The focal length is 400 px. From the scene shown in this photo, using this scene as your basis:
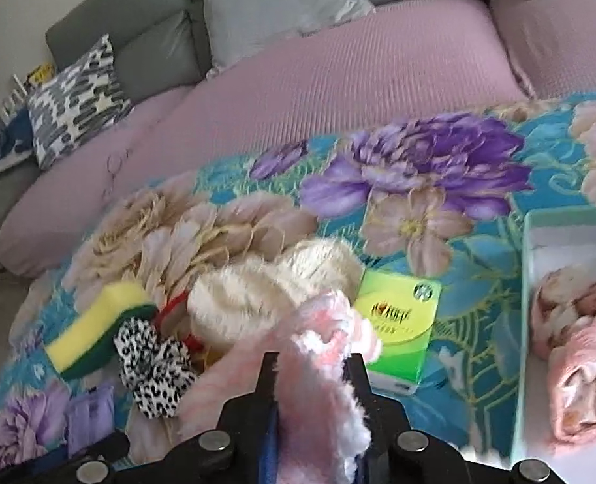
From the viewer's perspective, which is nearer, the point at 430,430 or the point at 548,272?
the point at 430,430

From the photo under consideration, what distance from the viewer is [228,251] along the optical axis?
1.200 feet

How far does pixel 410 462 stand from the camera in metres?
0.068

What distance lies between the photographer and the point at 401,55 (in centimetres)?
50.6

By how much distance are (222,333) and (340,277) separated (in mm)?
92

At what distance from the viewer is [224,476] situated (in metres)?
0.069

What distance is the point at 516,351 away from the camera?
0.188m

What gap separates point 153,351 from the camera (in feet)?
0.899

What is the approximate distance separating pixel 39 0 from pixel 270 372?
2.034m

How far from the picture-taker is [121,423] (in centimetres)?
28.1

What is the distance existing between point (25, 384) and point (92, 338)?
20.5cm

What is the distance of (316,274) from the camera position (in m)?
0.259

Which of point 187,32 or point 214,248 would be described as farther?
point 187,32

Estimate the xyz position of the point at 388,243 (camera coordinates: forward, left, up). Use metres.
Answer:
(0.284, -0.065, -0.001)

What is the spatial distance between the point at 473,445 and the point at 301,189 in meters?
0.277

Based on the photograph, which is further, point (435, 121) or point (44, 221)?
point (44, 221)

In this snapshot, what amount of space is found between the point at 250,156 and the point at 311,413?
43.0cm

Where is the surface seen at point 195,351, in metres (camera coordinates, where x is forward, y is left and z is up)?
(0.294, 0.079, -0.084)

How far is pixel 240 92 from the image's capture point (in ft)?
2.209

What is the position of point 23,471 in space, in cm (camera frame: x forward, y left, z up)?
(20.2, 19.9, -16.1)

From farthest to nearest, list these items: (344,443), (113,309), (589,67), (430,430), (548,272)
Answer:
(589,67), (113,309), (548,272), (430,430), (344,443)

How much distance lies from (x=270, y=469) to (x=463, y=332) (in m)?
0.167

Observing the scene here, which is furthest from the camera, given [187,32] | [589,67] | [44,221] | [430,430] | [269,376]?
[187,32]
